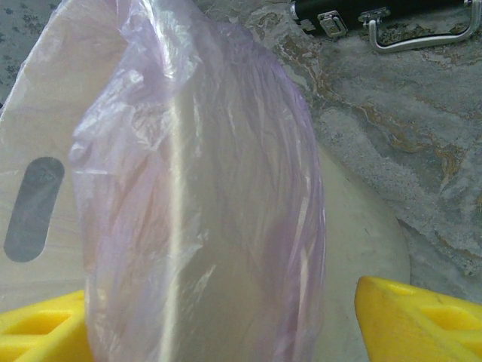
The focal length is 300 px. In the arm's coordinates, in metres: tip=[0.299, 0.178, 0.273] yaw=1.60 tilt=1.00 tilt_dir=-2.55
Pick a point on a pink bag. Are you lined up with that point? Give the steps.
Pink bag: pixel (194, 161)
Going straight down, the gripper lands at: (245, 292)
Error right in the picture ~ 0.023 m (measured parallel to the ground, though from here the point appears left of the landing spot)
Error up in the picture ~ 0.025 m
Picture right, in the arm's axes = (cos(yaw), sin(yaw)) = (cos(1.60), sin(1.60)) = (-0.029, 1.000)
Picture up, in the arm's axes = (-sin(yaw), cos(yaw)) = (-1.000, -0.029)
Move = error right * picture right + error up * picture up = 0.023 * (-0.029, 1.000) + 0.025 * (-1.000, -0.029) = (-0.026, 0.022) m
New position = tip + move = (0.299, 0.178) + (-0.026, 0.022) = (0.273, 0.200) m
Distance to move = sqrt((-0.026)**2 + 0.022**2) = 0.034 m
Lined up (within 0.02 m)? 0.034 >= 0.02, so no
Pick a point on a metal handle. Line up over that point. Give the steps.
Metal handle: pixel (432, 41)
Going straight down, the gripper lands at: (245, 292)
Error right in the picture ~ 0.068 m
Error up in the picture ~ 0.244 m
Picture right, in the arm's axes = (cos(yaw), sin(yaw)) = (cos(1.60), sin(1.60)) = (-0.029, 1.000)
Picture up, in the arm's axes = (-sin(yaw), cos(yaw)) = (-1.000, -0.029)
Move = error right * picture right + error up * picture up = 0.068 * (-0.029, 1.000) + 0.244 * (-1.000, -0.029) = (-0.246, 0.061) m
New position = tip + move = (0.299, 0.178) + (-0.246, 0.061) = (0.053, 0.239) m
Distance to move = sqrt((-0.246)**2 + 0.061**2) = 0.253 m
Lined up before moving (within 0.02 m)? 0.253 >= 0.02, so no
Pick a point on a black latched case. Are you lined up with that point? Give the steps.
Black latched case: pixel (309, 13)
Going straight down, the gripper lands at: (245, 292)
Error right in the picture ~ -0.041 m (measured parallel to the ground, though from here the point appears right of the landing spot)
Error up in the picture ~ 0.321 m
Picture right, in the arm's axes = (cos(yaw), sin(yaw)) = (cos(1.60), sin(1.60)) = (-0.029, 1.000)
Picture up, in the arm's axes = (-sin(yaw), cos(yaw)) = (-1.000, -0.029)
Move = error right * picture right + error up * picture up = -0.041 * (-0.029, 1.000) + 0.321 * (-1.000, -0.029) = (-0.320, -0.050) m
New position = tip + move = (0.299, 0.178) + (-0.320, -0.050) = (-0.021, 0.128) m
Distance to move = sqrt((-0.320)**2 + (-0.050)**2) = 0.324 m
Lined up (within 0.02 m)? 0.324 >= 0.02, so no
